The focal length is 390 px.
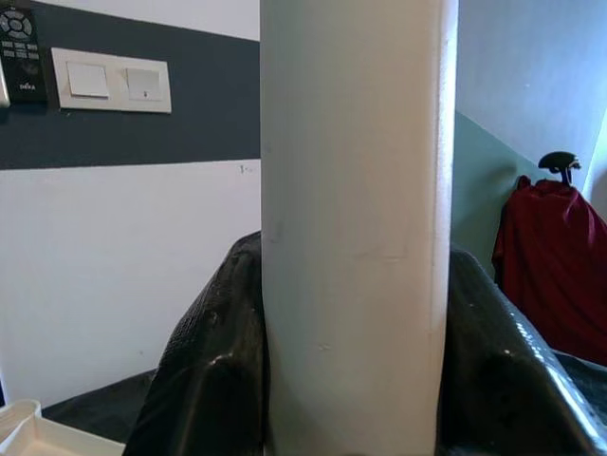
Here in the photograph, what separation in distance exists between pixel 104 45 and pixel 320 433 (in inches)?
25.06

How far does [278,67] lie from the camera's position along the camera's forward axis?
6.2 cm

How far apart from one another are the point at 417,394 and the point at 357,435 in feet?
0.04

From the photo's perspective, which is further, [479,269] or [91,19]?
[91,19]

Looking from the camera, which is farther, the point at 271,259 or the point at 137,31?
the point at 137,31

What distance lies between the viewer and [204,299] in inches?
2.60

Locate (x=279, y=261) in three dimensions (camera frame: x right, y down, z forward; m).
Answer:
(-0.004, 0.006, 0.063)

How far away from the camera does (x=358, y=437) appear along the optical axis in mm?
61

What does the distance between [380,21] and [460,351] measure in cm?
5.1

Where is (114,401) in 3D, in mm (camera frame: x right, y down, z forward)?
(-291, 263, 582)

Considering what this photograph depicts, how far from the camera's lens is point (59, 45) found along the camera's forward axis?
1.690 feet

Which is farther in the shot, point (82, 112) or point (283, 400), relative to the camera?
point (82, 112)

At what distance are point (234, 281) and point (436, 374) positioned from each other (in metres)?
0.04

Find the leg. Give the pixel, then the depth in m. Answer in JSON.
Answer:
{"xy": [357, 228], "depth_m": 0.058}

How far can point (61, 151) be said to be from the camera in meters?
0.53

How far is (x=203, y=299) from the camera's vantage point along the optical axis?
66mm

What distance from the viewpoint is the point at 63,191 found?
0.54 m

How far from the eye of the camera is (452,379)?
0.203ft
